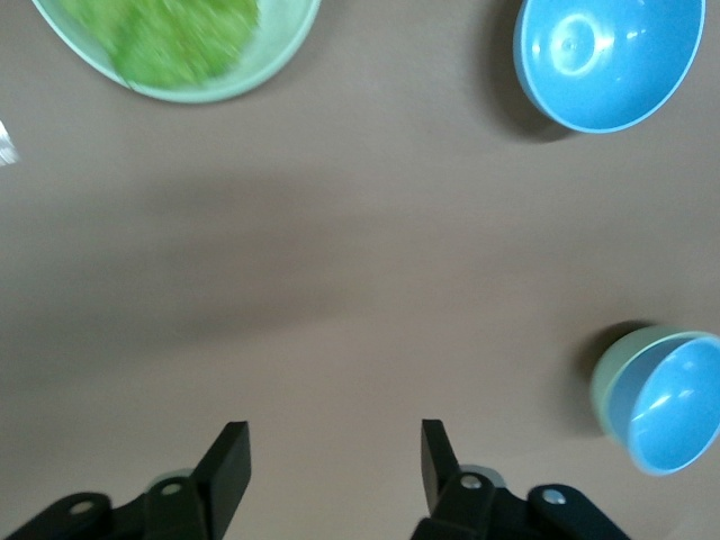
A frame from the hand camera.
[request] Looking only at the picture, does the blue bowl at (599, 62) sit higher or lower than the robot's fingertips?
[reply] The blue bowl at (599, 62) is higher in the picture.
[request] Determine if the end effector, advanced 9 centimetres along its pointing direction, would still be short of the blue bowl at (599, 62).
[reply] Yes.
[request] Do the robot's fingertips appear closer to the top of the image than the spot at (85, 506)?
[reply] Yes.
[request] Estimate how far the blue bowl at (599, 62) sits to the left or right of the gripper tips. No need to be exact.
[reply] Should be 20 centimetres right.
